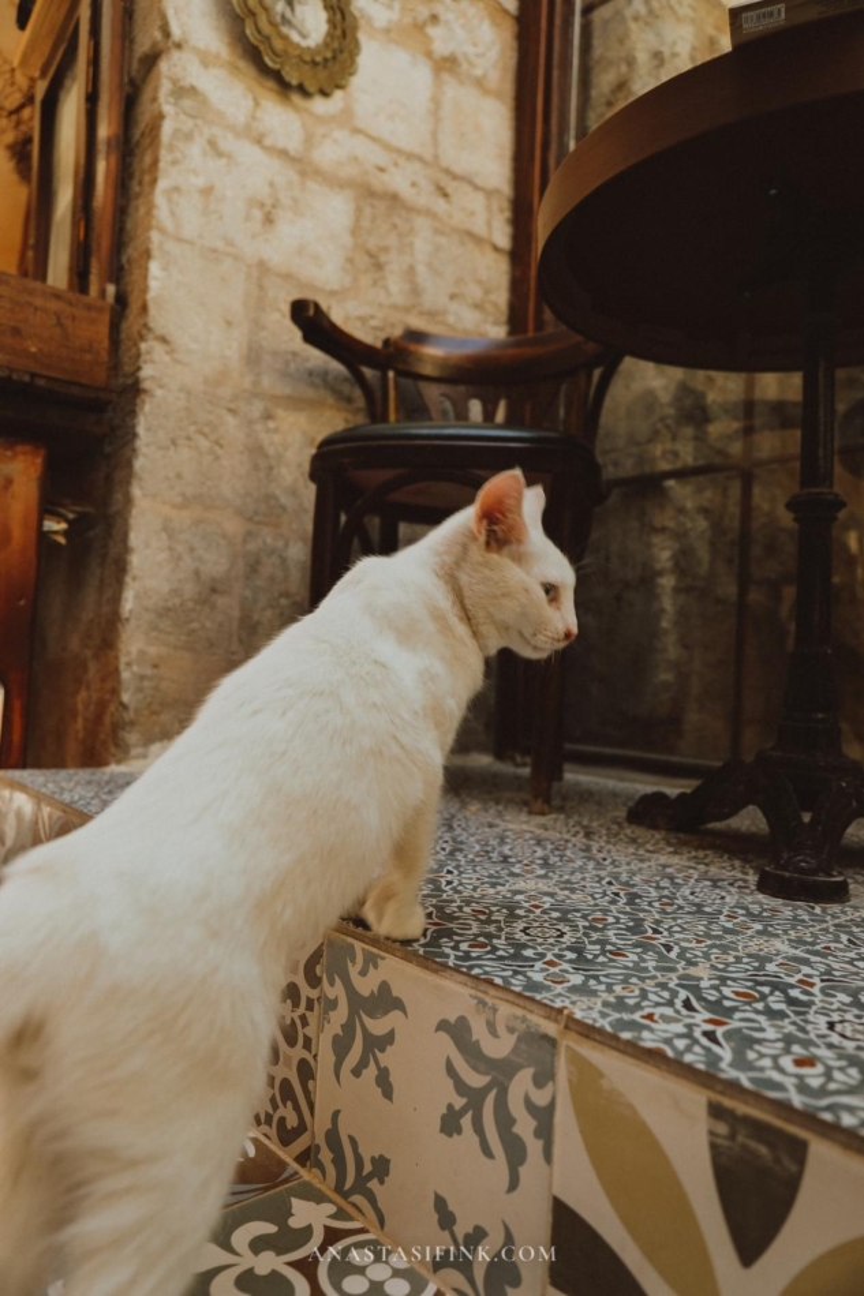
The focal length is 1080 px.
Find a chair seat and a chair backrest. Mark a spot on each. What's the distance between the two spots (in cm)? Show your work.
Chair seat: at (442, 435), depth ≈ 146.6 cm
Chair backrest: at (463, 373), depth ≈ 195.3 cm
Gap in the image plane ≈ 21.3 cm
Depth gap = 195.3 - 146.6 = 48.7 cm
Straight-line distance = sqrt(gap in the image plane^2 + depth gap^2) = sqrt(21.3^2 + 48.7^2) = 53.2 cm
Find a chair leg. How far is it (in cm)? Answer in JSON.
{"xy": [554, 665], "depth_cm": 149.9}
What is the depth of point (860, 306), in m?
1.423
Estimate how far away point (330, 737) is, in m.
0.931
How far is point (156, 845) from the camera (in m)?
0.856
